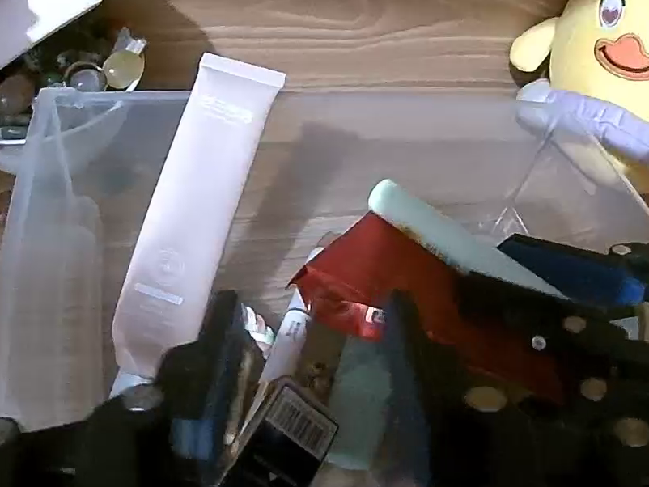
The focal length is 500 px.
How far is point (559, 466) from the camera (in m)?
0.061
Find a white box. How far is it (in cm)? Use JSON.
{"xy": [25, 13], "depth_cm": 17.7}
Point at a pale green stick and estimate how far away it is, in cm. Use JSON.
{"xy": [438, 235], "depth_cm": 18.8}
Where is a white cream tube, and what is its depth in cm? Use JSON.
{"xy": [195, 207], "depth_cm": 16.8}
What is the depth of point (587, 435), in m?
0.066
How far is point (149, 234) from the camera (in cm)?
16.1
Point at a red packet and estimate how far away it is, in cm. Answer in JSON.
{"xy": [397, 264], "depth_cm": 18.9}
